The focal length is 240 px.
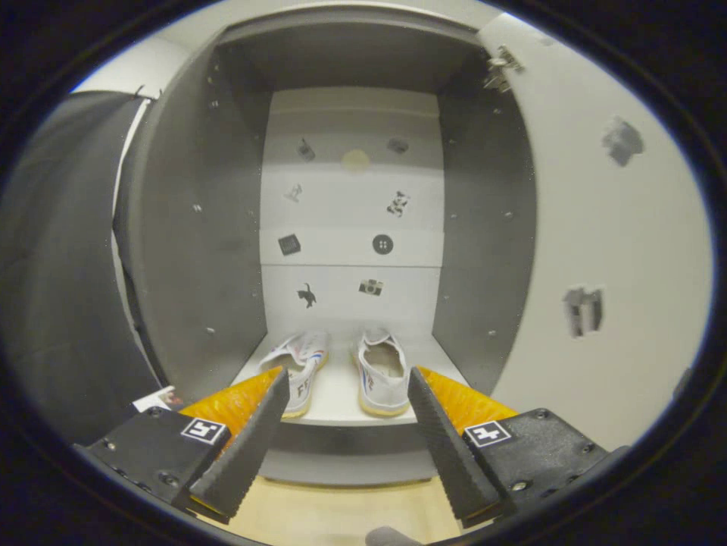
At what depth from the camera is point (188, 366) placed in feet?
0.651

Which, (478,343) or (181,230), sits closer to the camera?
(181,230)

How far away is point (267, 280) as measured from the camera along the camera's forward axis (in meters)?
0.451

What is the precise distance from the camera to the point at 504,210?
23.9cm

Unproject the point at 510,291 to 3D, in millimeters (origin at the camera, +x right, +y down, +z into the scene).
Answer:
(163, 23, 232)

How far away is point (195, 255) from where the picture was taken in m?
0.227

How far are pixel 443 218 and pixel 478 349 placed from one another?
0.939 ft

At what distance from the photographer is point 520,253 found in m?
0.214

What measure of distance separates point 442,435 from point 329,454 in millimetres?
405

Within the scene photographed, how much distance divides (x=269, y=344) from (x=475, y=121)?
0.562 m

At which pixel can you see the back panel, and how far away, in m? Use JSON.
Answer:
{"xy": [351, 221], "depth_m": 0.443}

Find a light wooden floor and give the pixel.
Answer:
[334,516]

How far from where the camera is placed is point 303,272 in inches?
17.83

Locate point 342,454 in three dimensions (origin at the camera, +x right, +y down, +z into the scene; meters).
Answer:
(-0.031, 0.389, 0.328)

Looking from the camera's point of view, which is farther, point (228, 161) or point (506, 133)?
point (228, 161)

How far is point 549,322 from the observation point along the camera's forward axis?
0.566 feet

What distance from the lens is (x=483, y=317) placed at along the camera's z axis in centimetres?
29.2

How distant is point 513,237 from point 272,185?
41.7 cm

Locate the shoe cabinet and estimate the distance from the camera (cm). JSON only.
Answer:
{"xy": [196, 251], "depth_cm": 23.0}

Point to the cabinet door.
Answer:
(605, 251)

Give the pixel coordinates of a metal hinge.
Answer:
[500, 67]

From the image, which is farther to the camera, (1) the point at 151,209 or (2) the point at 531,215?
(2) the point at 531,215
